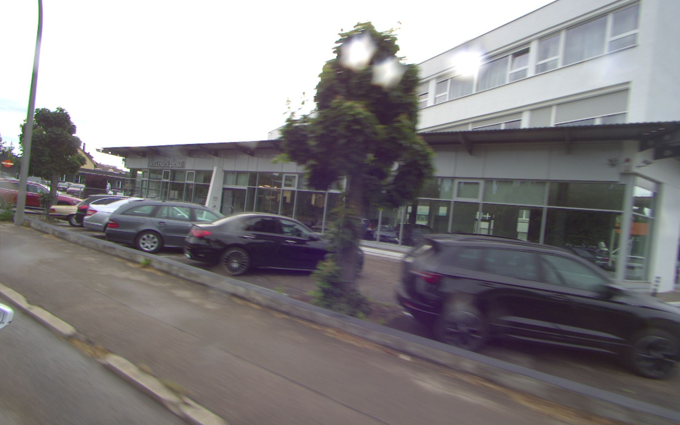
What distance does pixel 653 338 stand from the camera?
15.6 ft

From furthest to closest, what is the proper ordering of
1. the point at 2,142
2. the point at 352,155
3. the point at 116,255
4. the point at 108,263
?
the point at 2,142
the point at 116,255
the point at 108,263
the point at 352,155

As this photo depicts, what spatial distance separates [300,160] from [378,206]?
1634mm

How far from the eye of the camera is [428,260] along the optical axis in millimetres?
5174

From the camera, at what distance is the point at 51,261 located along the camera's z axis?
6.34 meters

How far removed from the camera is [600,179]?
12213 mm

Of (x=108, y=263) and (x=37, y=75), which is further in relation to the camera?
(x=37, y=75)

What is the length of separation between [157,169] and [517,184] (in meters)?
28.1

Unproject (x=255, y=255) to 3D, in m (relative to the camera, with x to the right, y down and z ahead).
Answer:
(-2.04, 0.76, 8.26)

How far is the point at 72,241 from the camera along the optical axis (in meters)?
8.49

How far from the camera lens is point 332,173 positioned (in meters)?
6.81

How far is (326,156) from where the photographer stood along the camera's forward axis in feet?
19.6

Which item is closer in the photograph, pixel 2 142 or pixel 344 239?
pixel 344 239

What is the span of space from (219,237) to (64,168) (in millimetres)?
13372

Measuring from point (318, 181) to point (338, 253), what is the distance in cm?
139

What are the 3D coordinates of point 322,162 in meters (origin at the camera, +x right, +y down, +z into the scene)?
(-0.35, -1.08, 6.55)

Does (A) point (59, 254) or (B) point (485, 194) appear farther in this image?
(B) point (485, 194)

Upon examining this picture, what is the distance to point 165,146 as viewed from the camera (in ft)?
86.0

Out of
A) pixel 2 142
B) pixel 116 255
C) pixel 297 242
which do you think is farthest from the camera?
pixel 2 142

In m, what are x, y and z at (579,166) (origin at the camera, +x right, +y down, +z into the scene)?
(8.57, -1.93, 12.56)

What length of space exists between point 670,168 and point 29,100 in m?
21.3

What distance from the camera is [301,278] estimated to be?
8.69 metres

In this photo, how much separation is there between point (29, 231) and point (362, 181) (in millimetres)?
9567
